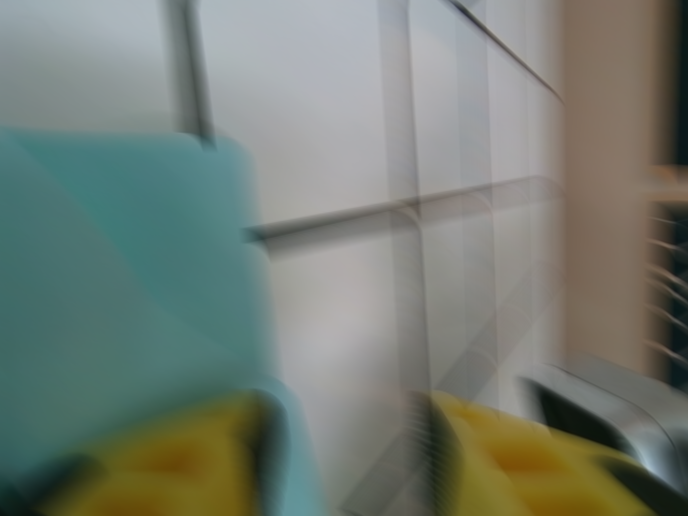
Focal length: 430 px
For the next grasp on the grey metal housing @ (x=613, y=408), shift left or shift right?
Right
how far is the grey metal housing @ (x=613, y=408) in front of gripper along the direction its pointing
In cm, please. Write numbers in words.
One centimetre
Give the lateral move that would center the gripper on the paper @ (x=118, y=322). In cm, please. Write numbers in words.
Left four centimetres
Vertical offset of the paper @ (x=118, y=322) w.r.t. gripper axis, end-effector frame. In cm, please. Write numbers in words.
Up three centimetres
